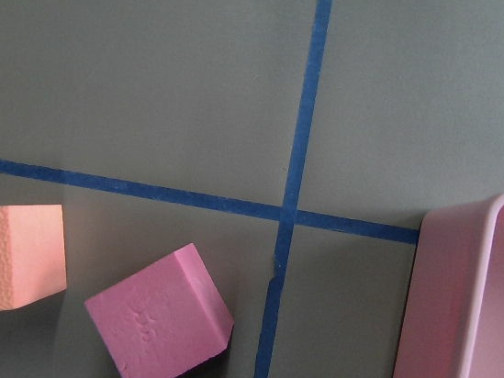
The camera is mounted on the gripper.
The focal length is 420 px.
I need the width of the magenta cube at (164, 320). Use cm. roughly 7.5 centimetres
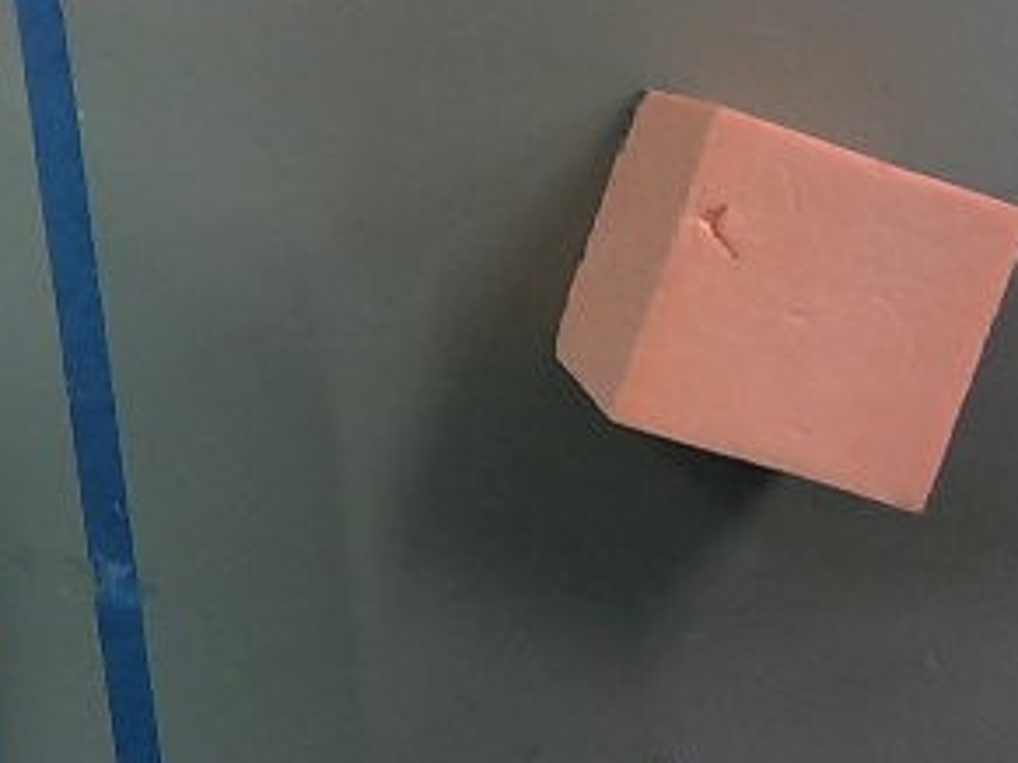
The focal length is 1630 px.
I need the width of the orange cube. Use cm. roughly 7.8 centimetres
